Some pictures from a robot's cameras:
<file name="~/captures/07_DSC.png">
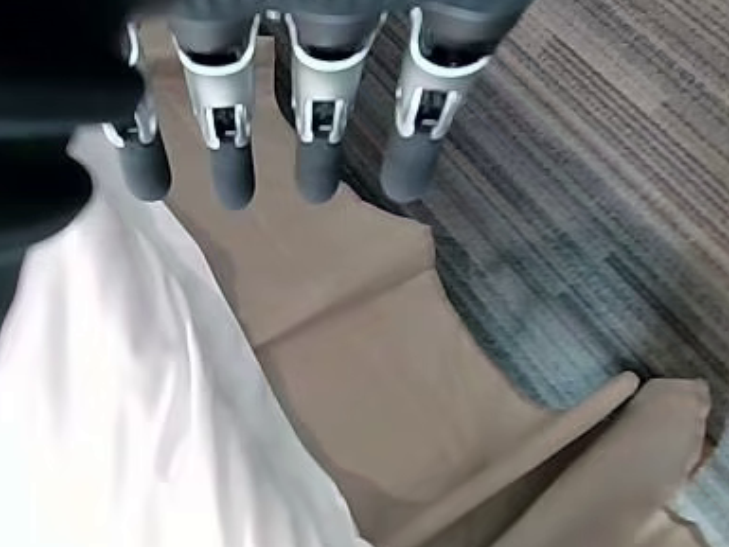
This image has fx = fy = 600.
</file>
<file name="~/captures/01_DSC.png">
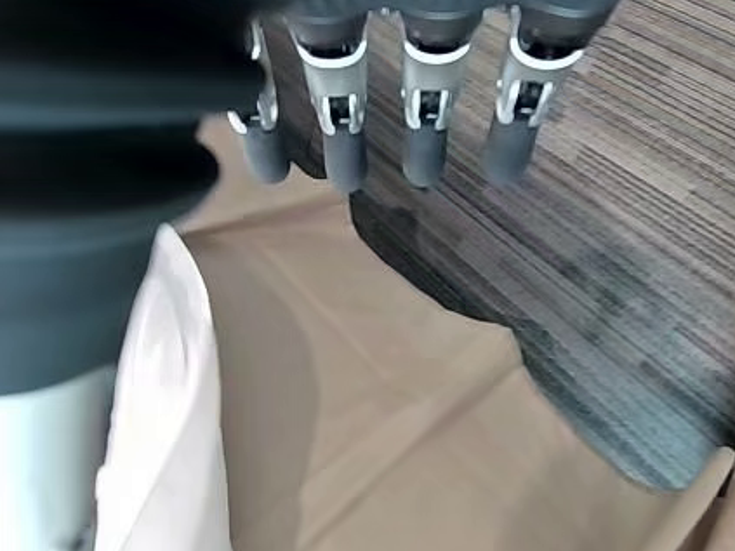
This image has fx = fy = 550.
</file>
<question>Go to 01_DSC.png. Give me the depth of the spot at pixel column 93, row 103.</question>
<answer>The camera is separated from the spot at pixel column 93, row 103 by 5.5 cm.</answer>
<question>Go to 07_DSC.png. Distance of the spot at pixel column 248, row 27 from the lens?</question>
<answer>As far as I can tell, the spot at pixel column 248, row 27 is 11.8 cm from the camera.</answer>
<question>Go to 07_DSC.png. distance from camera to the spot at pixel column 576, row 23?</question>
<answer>Looking through the camera, the spot at pixel column 576, row 23 is about 65.2 cm away.</answer>
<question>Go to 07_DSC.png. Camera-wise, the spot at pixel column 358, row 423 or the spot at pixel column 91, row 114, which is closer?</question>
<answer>Checking the spot at pixel column 358, row 423 against the spot at pixel column 91, row 114, the one with less depth is the spot at pixel column 91, row 114.</answer>
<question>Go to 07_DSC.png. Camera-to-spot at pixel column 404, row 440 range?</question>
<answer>From the lens, the spot at pixel column 404, row 440 is about 45.9 cm away.</answer>
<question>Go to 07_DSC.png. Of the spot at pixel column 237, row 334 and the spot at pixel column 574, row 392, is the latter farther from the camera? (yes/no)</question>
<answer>Yes.</answer>
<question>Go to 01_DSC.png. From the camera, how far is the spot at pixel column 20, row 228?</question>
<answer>The estimated depth of the spot at pixel column 20, row 228 from the camera is 6.1 cm.</answer>
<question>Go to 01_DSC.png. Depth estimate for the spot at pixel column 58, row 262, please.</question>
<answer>The distance from the camera to the spot at pixel column 58, row 262 is 7.0 cm.</answer>
